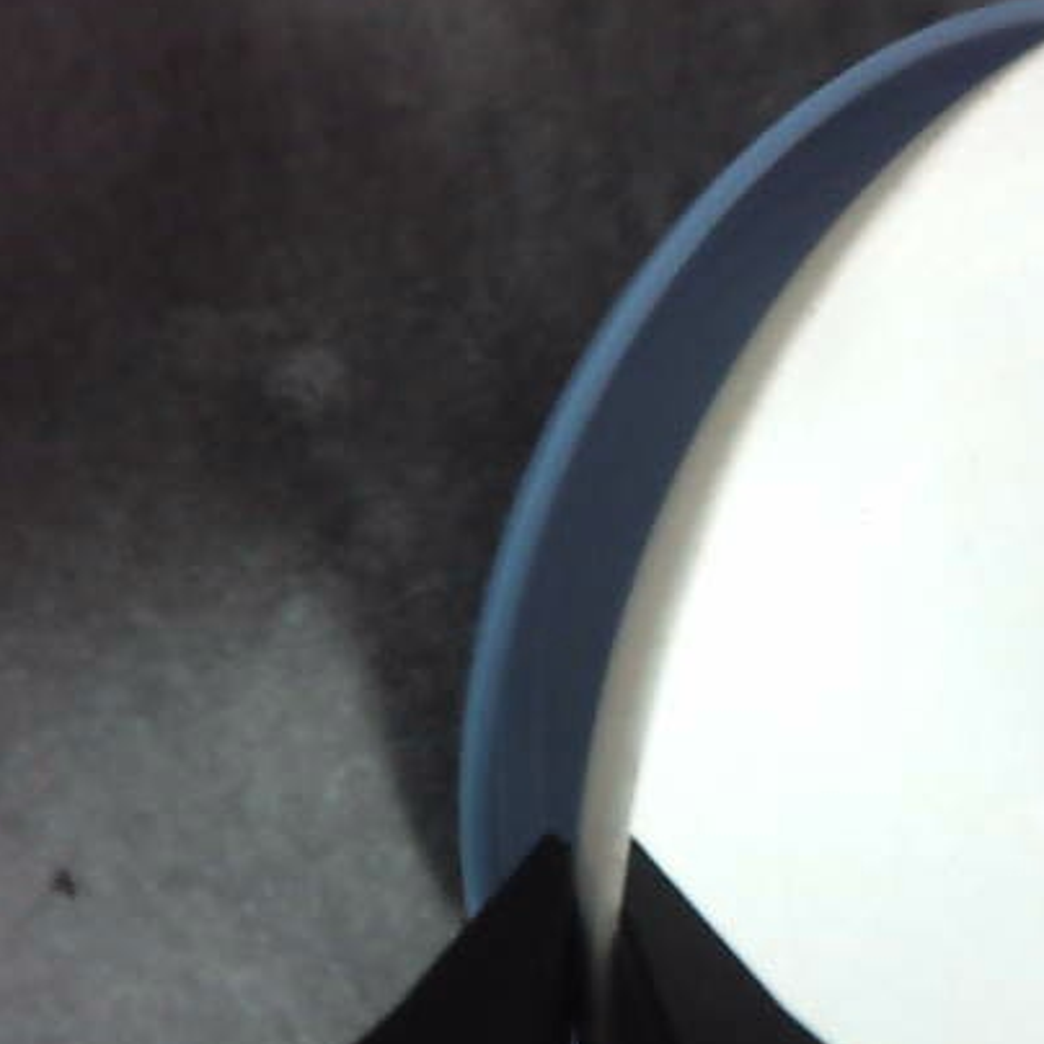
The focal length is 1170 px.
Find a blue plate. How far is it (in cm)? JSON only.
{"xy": [649, 378], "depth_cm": 13.8}
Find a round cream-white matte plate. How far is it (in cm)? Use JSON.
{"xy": [998, 709], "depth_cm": 16.5}
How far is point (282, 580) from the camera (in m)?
0.15
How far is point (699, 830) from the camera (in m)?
0.13
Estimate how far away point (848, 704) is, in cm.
14.6
